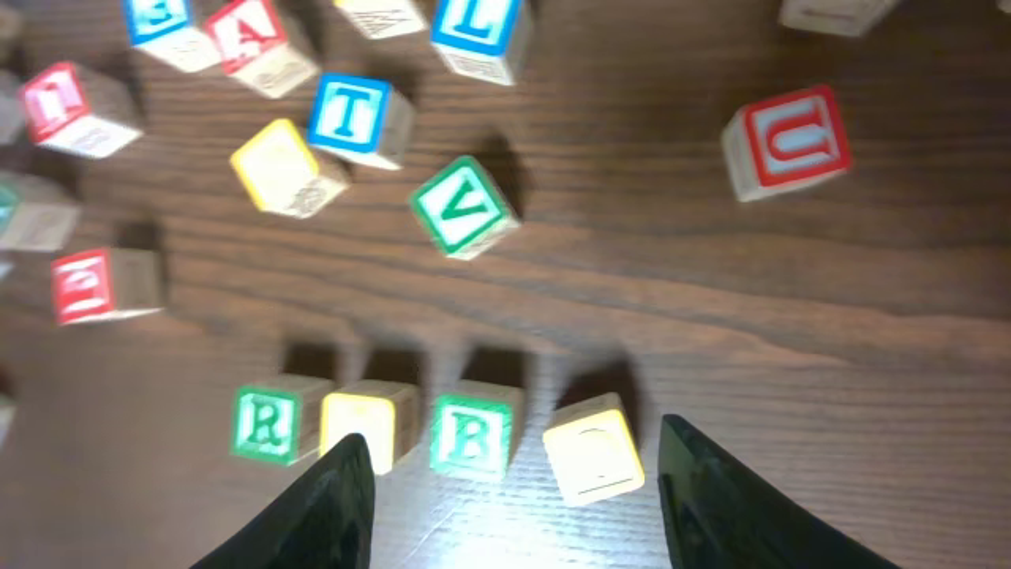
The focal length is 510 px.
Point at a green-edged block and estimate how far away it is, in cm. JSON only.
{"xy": [269, 408], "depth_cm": 21.5}
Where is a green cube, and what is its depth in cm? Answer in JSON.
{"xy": [465, 214], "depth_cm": 19.8}
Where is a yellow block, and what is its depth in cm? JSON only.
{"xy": [588, 437], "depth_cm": 18.8}
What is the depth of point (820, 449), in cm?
20.0
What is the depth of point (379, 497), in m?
0.237
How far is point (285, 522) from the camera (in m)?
0.065
